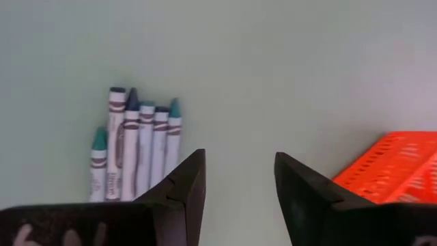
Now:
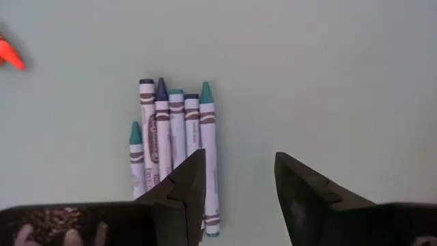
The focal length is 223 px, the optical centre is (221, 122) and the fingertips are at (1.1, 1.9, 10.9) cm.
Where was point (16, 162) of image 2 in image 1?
out of view
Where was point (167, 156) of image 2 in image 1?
[133, 163]
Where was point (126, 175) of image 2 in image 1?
[84, 179]
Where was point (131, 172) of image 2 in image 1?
[91, 177]
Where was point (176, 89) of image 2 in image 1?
[148, 102]
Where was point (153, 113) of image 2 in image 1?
[123, 121]
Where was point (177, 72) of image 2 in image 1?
[150, 85]
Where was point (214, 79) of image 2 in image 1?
[183, 96]
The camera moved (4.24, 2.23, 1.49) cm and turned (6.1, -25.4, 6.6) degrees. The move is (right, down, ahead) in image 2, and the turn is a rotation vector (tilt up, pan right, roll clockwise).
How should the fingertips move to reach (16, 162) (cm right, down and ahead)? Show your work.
In image 1: out of view, so can't triangulate
Depth ≈ 13.0 cm
Right of the camera ≈ -12.1 cm
Down from the camera ≈ 2.4 cm
Offset = (right, down, depth) - fingertips = (-12.1, 2.4, 13.0) - (1.1, 1.9, 10.9) = (-13.2, 0.5, 2.1) cm
Between the fingers? no
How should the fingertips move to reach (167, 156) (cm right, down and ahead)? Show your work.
In image 1: (133, 163)
Lens distortion: small
Without the rotation = (133, 163) rotated by (-6.1, 25.4, -6.6) degrees = (241, 189)
Disparity in x = 241 - 167 = 74 px
Pixels from centre = 241 - 221 = 20 px
Depth = (focal length · move right - pixels from centre · move ahead) / disparity = (223 · 4.24 - 20 · 1.49) / 74 = (945.52 - 29.8) / 74 = 915.72 / 74 = 12.4 cm
Right of the camera = (x - centre x) · depth / focal length = (167 - 221) · 12.4 / 223 = -3.0 cm
Down from the camera = (y - centre y) · depth / focal length = (156 - 122) · 12.4 / 223 = 1.9 cm
Offset = (right, down, depth) - fingertips = (-3.0, 1.9, 12.4) - (1.1, 1.9, 10.9) = (-4.1, 0.0, 1.5) cm
Between the fingers? maybe
